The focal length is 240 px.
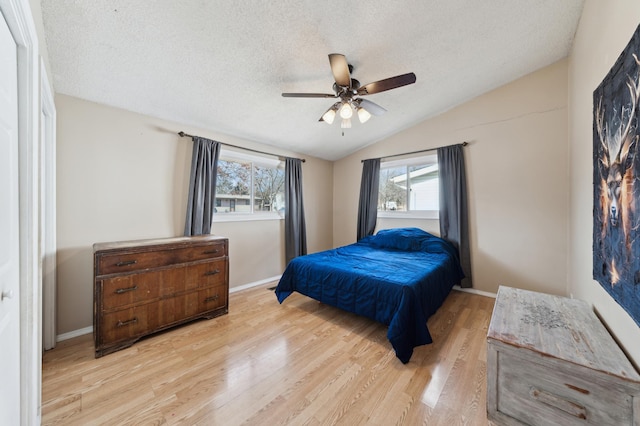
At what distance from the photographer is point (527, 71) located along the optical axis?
9.31 feet

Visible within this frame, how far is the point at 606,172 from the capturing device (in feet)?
4.40

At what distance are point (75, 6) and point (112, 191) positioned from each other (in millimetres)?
1527

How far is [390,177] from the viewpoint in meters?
4.28

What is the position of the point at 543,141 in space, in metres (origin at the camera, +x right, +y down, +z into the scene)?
(2.64, -0.85, 2.82)

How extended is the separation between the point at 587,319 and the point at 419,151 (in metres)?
2.84

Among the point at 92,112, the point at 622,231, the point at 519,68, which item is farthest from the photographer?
the point at 519,68

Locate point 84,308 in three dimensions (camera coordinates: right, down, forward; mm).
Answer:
(-2242, 909, 2273)

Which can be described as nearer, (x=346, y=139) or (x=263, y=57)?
(x=263, y=57)

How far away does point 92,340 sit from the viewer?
217cm

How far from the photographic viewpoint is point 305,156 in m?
4.36

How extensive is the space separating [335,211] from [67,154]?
3837mm

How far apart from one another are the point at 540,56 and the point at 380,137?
82.0 inches

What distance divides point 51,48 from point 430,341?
3.54 metres

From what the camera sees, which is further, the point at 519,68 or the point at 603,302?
the point at 519,68

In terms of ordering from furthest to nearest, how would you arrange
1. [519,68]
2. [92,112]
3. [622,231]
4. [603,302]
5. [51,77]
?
[519,68] → [92,112] → [51,77] → [603,302] → [622,231]

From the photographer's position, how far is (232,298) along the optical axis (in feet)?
10.3

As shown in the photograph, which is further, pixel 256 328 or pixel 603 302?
pixel 256 328

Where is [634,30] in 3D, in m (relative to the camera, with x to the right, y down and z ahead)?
(1.39, -0.81, 1.06)

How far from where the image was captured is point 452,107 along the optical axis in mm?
3441

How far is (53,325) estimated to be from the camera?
2.03 m

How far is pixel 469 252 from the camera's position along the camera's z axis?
3.35 metres

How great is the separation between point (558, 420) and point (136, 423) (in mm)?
2153
